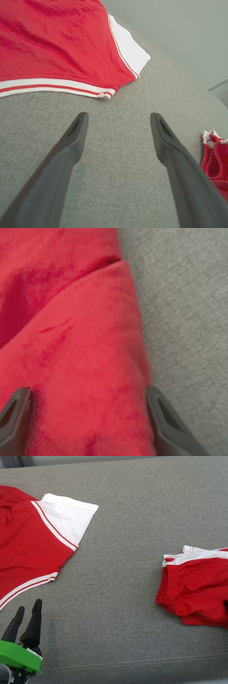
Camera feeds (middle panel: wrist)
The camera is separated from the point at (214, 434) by 3.9 inches.
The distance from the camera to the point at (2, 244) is 4.6 inches.
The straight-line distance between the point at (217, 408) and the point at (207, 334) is 1.1 inches.
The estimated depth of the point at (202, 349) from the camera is 4.2 inches.
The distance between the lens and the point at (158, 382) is 4.3 inches.
